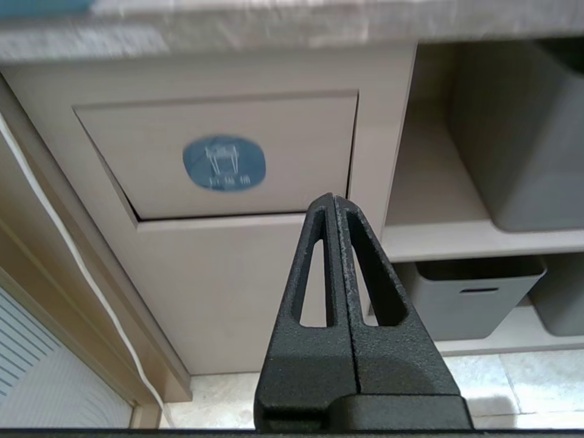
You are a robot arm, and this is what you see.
nearest pick (the surface at (x=173, y=149), the surface at (x=446, y=254))	The surface at (x=173, y=149)
nearest pick (the surface at (x=582, y=339), the surface at (x=47, y=111))	The surface at (x=47, y=111)
nearest pick (the surface at (x=71, y=106), the surface at (x=153, y=222))	The surface at (x=71, y=106)
straight-line distance the surface at (x=71, y=106) to the surface at (x=420, y=134)	71.1 cm
camera-to-surface at (x=420, y=134) distance	89.0 cm
the surface at (x=153, y=222) to the surface at (x=582, y=339) dist	104.1 cm
